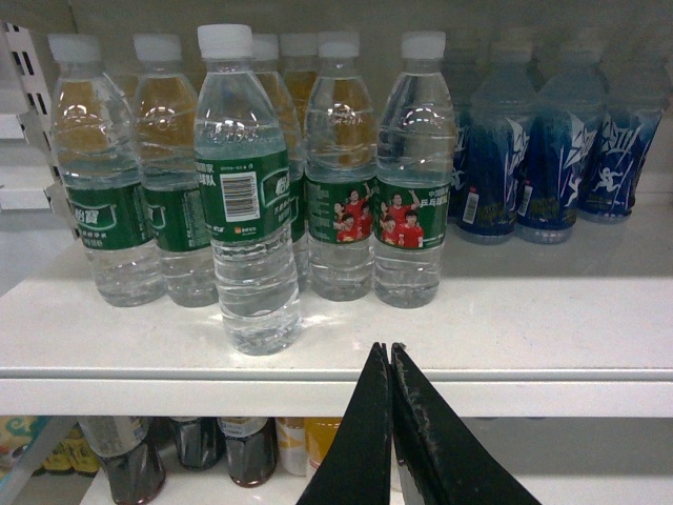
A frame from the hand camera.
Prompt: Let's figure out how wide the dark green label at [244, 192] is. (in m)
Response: approximately 0.057 metres

